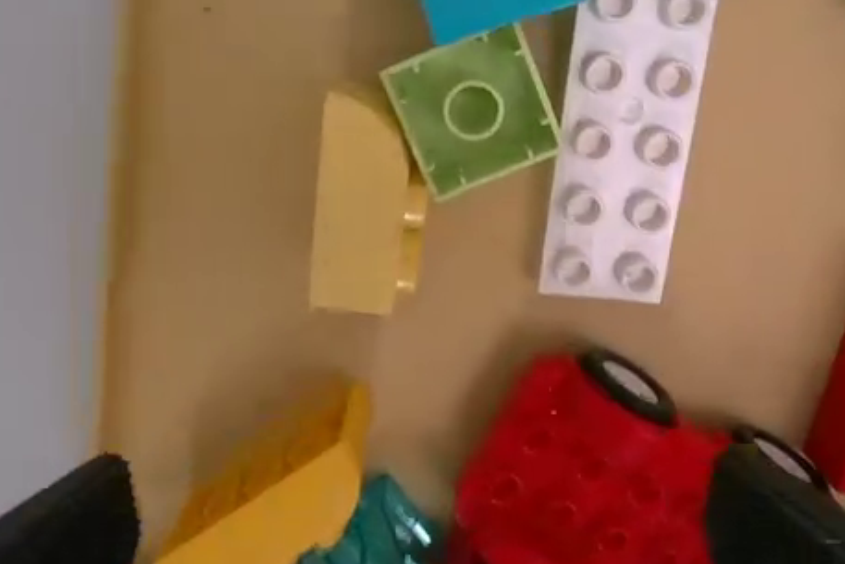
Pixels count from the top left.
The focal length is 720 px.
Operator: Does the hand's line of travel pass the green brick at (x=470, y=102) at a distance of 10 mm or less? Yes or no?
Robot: No.
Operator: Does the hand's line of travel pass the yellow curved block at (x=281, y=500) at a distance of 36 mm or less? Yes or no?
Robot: No.
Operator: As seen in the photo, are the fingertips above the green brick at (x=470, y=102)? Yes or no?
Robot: No.
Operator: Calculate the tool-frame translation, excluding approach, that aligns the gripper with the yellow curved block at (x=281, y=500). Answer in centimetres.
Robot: 3.6 cm to the left, then 7.1 cm down.
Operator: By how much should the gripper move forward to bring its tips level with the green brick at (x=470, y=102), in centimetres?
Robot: ~9.0 cm.
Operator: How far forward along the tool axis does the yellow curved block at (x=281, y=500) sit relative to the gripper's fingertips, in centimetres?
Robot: ~6.5 cm.
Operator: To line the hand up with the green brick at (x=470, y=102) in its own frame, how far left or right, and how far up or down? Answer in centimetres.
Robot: 1.1 cm to the right, then 2.6 cm up.
